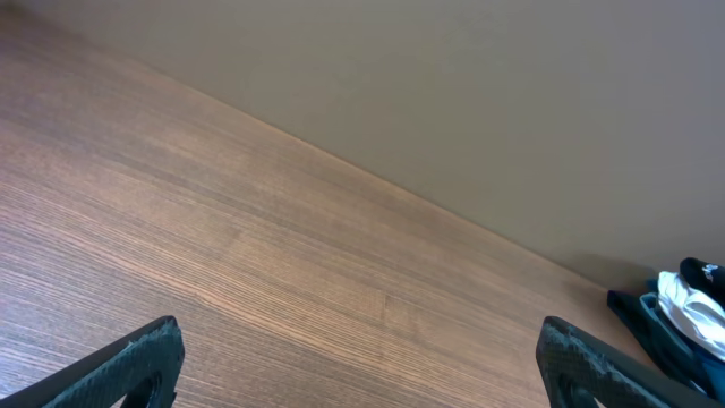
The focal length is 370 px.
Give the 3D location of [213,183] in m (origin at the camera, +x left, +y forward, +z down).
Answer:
(0.168, 0.411, -0.025)

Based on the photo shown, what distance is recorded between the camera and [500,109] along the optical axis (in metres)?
0.558

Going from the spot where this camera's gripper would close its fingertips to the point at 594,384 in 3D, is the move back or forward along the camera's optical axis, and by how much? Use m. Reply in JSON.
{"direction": "back", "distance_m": 0.022}

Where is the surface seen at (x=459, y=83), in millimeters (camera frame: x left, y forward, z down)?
(-143, 545, -181)

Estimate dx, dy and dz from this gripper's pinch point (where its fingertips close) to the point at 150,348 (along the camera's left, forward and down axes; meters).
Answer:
(0.047, -0.014, -0.002)

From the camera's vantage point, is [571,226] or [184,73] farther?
[571,226]

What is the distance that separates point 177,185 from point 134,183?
39mm

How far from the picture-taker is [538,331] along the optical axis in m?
0.470

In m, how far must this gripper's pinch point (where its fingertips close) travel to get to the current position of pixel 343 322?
0.250

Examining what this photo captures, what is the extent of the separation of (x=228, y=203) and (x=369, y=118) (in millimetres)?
282

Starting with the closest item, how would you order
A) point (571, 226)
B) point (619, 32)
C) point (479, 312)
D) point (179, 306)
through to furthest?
point (179, 306) < point (479, 312) < point (619, 32) < point (571, 226)

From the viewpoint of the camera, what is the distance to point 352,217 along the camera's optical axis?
1.609 ft

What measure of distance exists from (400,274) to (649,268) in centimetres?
55.0

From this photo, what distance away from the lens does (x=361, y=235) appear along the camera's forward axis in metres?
0.467

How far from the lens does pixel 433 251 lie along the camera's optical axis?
0.515 metres

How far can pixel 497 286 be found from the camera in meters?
0.518

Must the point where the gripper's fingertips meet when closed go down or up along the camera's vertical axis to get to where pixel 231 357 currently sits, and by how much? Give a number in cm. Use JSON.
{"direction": "down", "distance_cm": 7.4}

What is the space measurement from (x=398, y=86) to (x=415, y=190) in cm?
18.2

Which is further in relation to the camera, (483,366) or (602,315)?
(602,315)

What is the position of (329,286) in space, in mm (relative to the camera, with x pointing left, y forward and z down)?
(34, 364, 80)

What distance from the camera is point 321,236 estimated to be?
42.5 cm

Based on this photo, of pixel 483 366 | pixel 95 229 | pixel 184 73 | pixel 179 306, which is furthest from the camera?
pixel 184 73

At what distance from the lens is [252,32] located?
539 mm

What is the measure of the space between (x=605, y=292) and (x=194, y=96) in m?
0.802

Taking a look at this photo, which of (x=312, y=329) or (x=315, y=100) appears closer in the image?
(x=312, y=329)

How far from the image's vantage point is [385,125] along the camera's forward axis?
1.937 ft

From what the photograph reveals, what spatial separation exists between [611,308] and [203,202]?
0.681m
